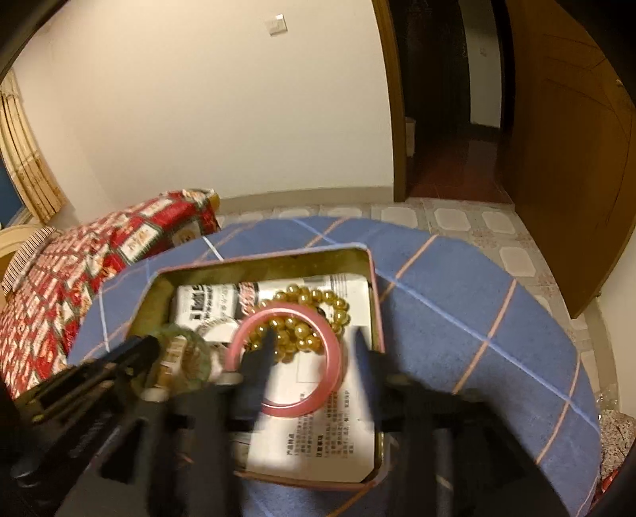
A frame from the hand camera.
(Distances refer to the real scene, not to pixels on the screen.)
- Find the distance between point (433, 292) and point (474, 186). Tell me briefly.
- About 159.2 centimeters.
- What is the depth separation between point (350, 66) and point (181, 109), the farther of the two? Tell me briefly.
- The gap is 23.5 centimeters.
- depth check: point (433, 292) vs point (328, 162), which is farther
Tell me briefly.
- Point (328, 162) is more distant.
